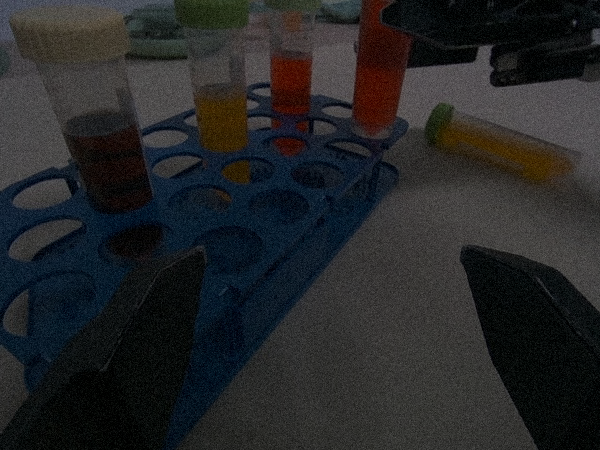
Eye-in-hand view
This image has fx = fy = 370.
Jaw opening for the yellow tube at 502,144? Approx. 1.3 in
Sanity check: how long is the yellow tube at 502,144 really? Approx. 4.5 in
